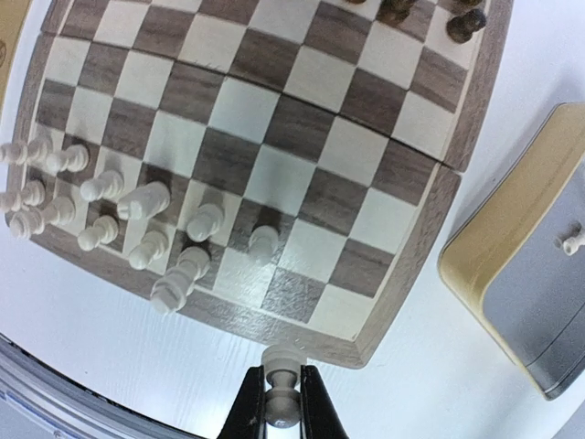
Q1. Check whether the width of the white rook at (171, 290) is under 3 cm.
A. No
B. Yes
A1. B

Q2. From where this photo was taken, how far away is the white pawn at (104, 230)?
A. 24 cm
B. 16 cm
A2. B

